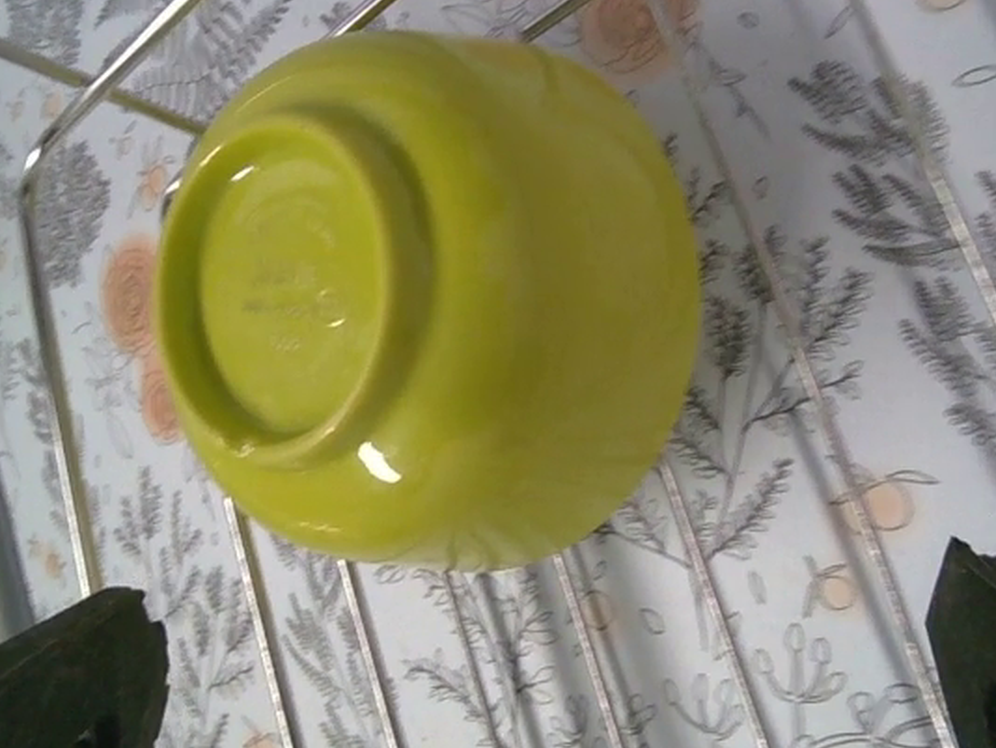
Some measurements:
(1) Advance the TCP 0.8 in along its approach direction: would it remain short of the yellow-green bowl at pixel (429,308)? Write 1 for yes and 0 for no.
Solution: 1
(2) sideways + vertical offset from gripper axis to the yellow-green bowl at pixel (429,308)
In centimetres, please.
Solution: Left 1.7 cm, up 2.7 cm
